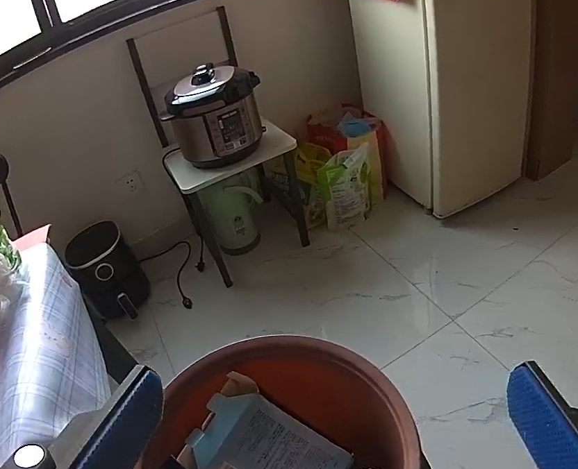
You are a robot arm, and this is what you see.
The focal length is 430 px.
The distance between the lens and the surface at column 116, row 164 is 4.9 feet.
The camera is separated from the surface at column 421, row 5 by 3.5 feet.
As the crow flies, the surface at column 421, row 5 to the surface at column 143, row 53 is 3.0 feet.
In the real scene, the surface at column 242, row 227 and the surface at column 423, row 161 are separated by 2.3 feet, point to point.
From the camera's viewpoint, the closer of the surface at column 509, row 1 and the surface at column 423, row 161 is the surface at column 509, row 1.
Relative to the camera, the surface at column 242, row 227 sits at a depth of 5.1 feet.
